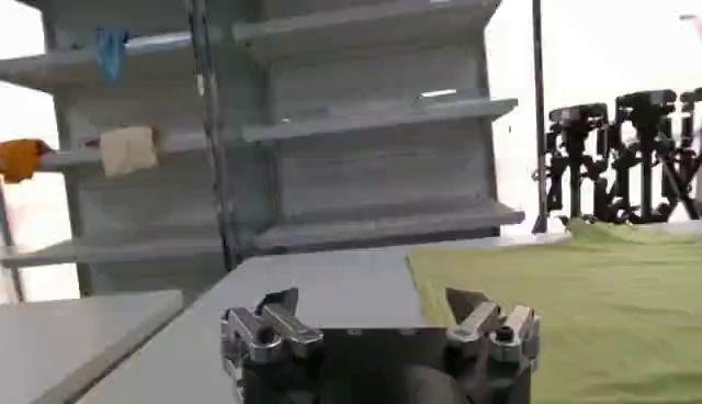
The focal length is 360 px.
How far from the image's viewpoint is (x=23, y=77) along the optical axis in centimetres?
132.1

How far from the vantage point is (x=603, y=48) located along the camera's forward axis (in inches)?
63.42

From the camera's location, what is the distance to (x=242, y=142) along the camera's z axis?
1234mm

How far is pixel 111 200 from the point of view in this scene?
63.66 inches

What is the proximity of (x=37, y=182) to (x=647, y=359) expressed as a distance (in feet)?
7.509

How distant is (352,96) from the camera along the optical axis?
5.010 ft

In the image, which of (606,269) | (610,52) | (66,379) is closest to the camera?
(66,379)

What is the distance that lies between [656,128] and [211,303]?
60.06 inches

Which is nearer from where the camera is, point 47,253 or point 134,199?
point 47,253

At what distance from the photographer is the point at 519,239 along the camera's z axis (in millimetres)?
675

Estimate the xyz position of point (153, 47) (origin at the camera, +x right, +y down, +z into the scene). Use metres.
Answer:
(-0.645, -0.513, 1.163)

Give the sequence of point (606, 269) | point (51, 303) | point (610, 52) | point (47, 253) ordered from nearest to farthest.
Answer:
point (606, 269), point (51, 303), point (47, 253), point (610, 52)

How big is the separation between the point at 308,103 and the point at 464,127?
657 millimetres

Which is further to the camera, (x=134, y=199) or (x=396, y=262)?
(x=134, y=199)

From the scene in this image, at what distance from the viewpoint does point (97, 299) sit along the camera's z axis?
1.941 feet

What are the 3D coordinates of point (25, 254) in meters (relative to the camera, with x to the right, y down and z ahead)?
(-1.179, 0.172, 1.298)

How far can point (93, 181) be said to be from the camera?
160.9 cm

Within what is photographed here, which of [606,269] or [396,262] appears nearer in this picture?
[606,269]

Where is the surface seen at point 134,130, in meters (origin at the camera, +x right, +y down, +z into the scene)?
(-0.730, -0.256, 1.206)

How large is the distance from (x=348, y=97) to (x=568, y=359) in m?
1.368

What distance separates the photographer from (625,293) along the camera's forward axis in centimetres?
42.1

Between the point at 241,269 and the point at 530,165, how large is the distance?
1.295 metres

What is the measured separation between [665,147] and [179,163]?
6.180 ft
